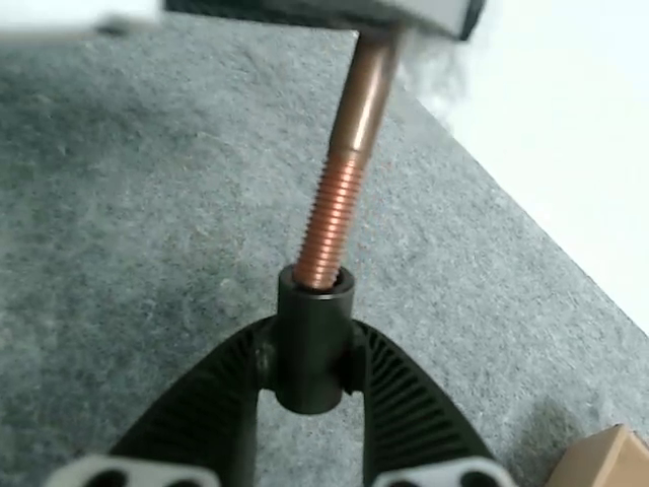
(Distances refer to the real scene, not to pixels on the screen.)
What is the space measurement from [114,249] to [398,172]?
0.23 meters

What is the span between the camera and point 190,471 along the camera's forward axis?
0.239 ft

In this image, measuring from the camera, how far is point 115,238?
0.687 feet

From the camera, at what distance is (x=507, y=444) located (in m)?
0.26

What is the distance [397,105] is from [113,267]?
1.047ft

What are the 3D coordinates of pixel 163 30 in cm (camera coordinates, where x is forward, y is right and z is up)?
(32.2, -12.1, 14.9)

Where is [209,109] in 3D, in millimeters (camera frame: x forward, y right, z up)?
(296, -82, 87)

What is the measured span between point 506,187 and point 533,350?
0.607 feet

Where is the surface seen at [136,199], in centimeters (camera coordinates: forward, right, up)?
(22.8, -9.9, 2.2)

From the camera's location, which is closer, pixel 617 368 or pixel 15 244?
pixel 15 244

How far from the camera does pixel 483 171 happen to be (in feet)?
1.48

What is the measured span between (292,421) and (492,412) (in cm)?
12.8

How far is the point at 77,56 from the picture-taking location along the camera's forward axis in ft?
0.87

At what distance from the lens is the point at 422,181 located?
0.38 meters

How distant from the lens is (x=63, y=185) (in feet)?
0.69

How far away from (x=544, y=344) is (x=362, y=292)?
0.505 ft

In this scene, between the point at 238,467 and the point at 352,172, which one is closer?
the point at 238,467

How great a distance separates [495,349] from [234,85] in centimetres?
25.4

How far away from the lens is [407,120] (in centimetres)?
43.2

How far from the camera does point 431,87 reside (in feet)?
1.51

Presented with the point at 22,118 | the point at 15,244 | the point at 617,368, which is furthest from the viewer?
the point at 617,368

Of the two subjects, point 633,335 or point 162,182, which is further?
point 633,335

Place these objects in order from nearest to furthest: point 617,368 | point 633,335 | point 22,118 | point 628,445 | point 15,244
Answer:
point 15,244
point 22,118
point 628,445
point 617,368
point 633,335
